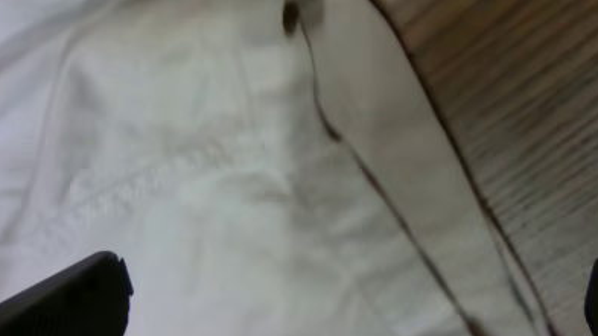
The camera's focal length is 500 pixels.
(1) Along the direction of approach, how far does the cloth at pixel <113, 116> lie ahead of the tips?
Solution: About 10.9 centimeters.
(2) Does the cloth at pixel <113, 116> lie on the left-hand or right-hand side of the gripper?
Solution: Hmm, left.
